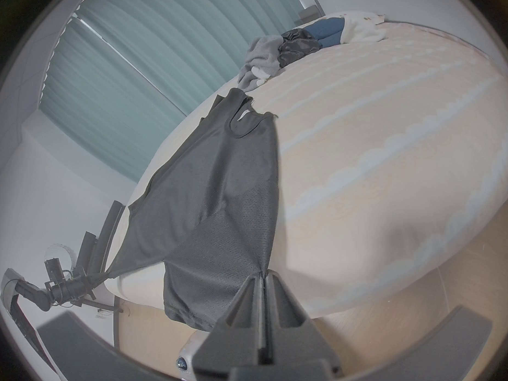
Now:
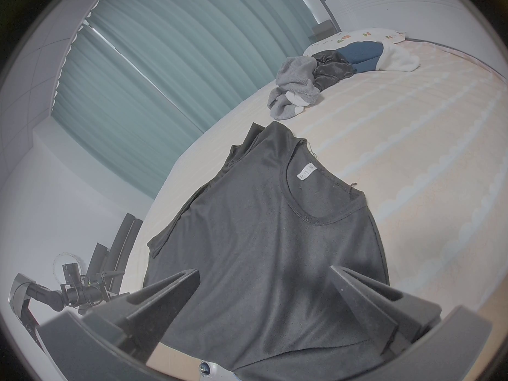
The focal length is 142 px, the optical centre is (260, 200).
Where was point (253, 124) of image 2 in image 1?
[217, 96]
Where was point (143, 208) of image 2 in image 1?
[128, 192]
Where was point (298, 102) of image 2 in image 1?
[260, 75]
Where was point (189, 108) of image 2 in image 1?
[173, 92]
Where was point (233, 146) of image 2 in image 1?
[201, 119]
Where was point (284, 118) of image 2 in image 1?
[247, 90]
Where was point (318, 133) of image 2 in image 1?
[267, 96]
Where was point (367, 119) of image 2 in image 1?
[311, 78]
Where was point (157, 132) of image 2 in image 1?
[142, 117]
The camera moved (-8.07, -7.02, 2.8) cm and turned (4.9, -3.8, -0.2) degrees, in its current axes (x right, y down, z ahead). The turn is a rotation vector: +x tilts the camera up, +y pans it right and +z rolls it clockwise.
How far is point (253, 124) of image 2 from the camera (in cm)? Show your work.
Same point in image 1: (217, 96)
Lens distortion: too large to triangulate
Estimated depth ≈ 39.1 cm
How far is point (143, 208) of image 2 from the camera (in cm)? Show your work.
Same point in image 1: (128, 192)
Lens distortion: too large to triangulate
Estimated depth ≈ 206.0 cm
